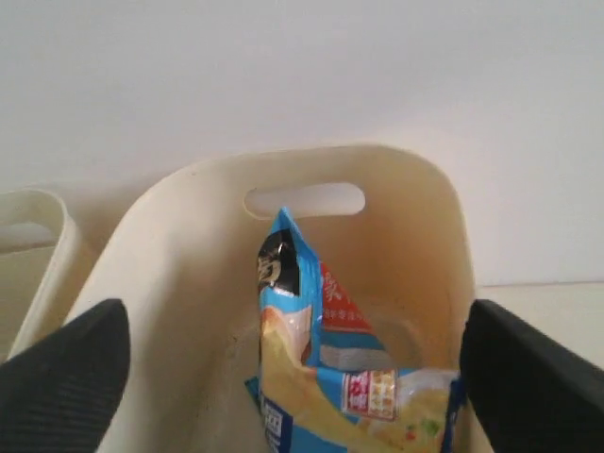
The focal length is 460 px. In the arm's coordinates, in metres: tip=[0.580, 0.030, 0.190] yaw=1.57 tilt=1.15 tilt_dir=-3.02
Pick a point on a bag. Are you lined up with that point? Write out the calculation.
Bag: pixel (312, 367)
Where the gripper would land if lowered vertically: (349, 431)
Error right in the image ≈ -0.010 m
Error up in the image ≈ 0.021 m
Image right, in the arm's axes = (cos(yaw), sin(yaw)) = (cos(1.57), sin(1.57)) = (0.001, 1.000)
Image up, in the arm's axes = (-sin(yaw), cos(yaw)) = (-1.000, 0.001)
Move = error right · image right + error up · image up = -0.010 · (0.001, 1.000) + 0.021 · (-1.000, 0.001) = (-0.021, -0.010) m
Goal = tip + move = (0.580, 0.030) + (-0.021, -0.010) = (0.559, 0.020) m
Distance to move = √((-0.021)² + (-0.010)²) = 0.023 m
Lined up (within 0.02 m)? 0.023 ≥ 0.02, so no
